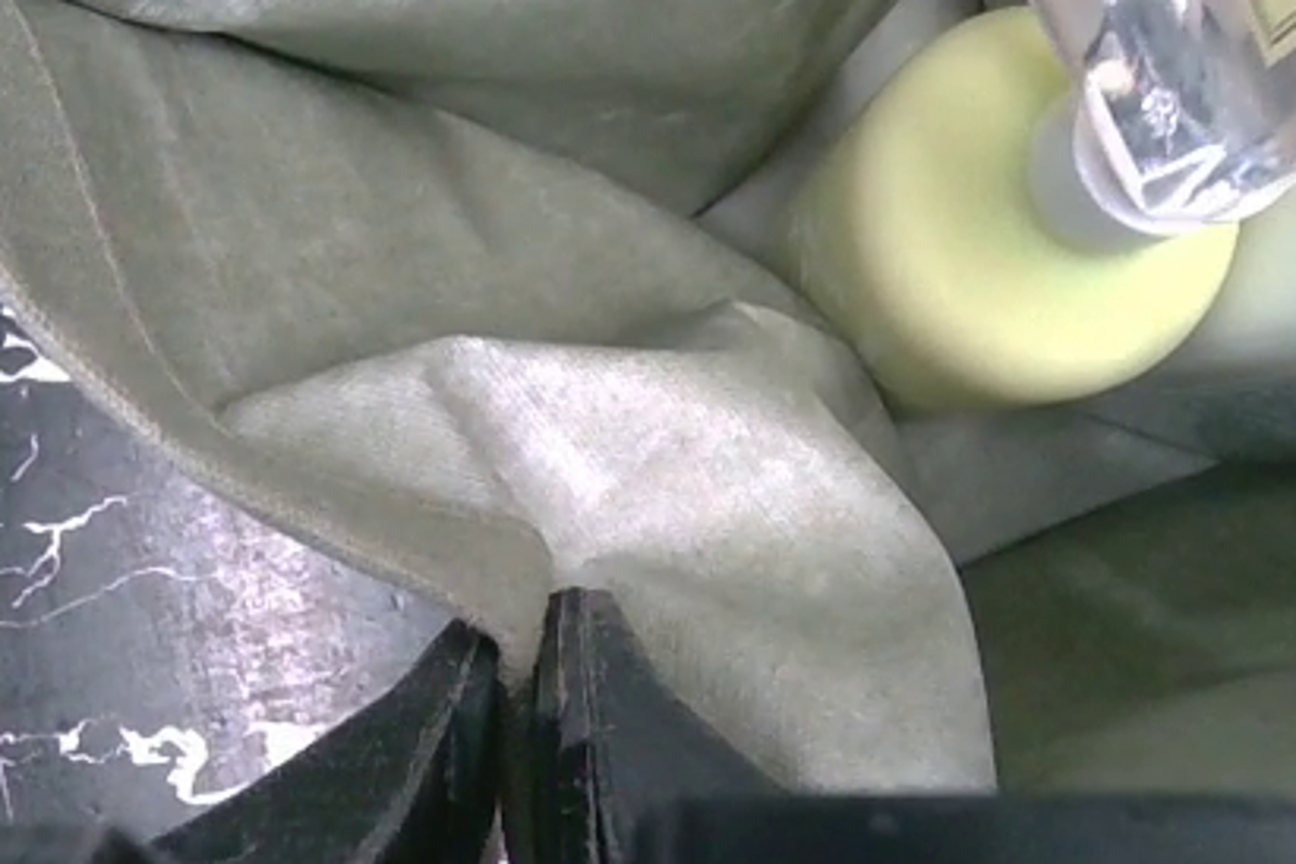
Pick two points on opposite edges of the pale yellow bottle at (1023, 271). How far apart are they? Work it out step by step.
Actual size ≈ 7.2 cm
Edges: (868, 109), (1128, 380)
Apparent size = sqrt((1128 - 868)^2 + (380 - 109)^2) = 376 px
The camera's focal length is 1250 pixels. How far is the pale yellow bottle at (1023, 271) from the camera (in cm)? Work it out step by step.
Depth = focal length * actual size / apparent size = 1250 * 7.2 / 376 = 23.9 cm
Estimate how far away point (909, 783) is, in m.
0.142
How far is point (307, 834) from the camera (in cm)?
7.5
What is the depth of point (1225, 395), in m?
0.270
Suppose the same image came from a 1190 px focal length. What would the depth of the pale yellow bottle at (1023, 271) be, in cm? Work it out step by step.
Depth = focal length * actual size / apparent size = 1190 * 7.2 / 376 = 22.8 cm
